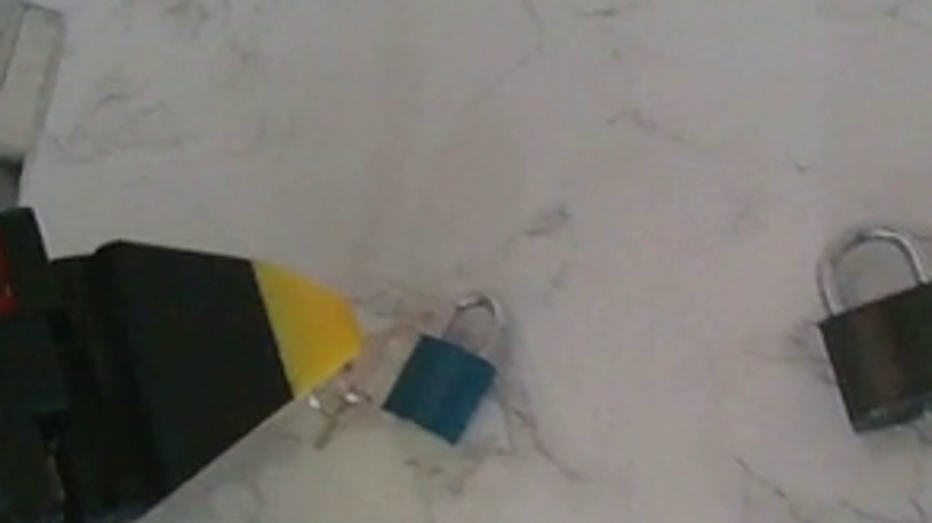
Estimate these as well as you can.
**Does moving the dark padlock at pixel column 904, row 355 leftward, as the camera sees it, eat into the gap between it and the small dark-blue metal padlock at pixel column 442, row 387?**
yes

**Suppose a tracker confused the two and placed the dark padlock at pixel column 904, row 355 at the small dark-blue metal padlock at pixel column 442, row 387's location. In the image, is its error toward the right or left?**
left

